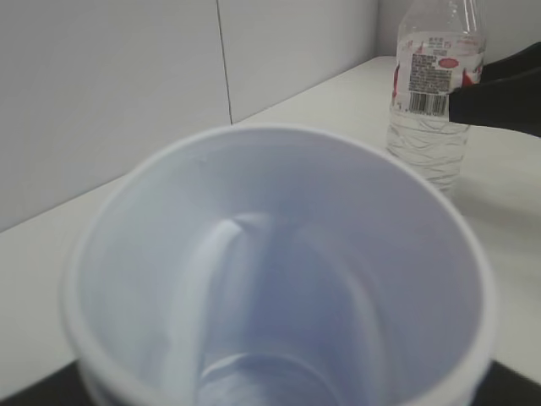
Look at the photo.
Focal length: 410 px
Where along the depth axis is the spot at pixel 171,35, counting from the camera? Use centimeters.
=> 44.2
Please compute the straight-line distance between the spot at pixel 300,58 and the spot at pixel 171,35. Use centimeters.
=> 23.3
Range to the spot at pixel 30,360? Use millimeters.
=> 279
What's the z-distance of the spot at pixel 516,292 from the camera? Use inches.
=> 12.3
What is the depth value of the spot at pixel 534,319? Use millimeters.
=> 293
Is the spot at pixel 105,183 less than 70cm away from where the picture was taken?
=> yes
